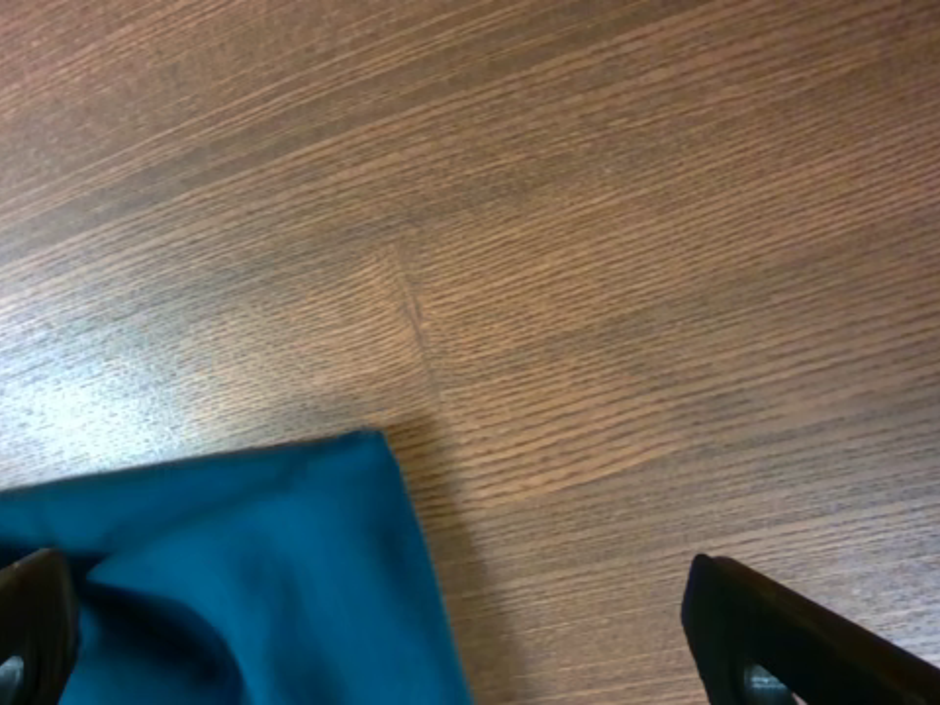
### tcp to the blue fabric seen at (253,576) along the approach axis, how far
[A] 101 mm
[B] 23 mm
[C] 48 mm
[A] 101 mm

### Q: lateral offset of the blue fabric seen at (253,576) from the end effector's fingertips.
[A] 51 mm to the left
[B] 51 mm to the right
[A] 51 mm to the left

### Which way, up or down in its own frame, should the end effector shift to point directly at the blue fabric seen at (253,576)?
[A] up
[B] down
[B] down

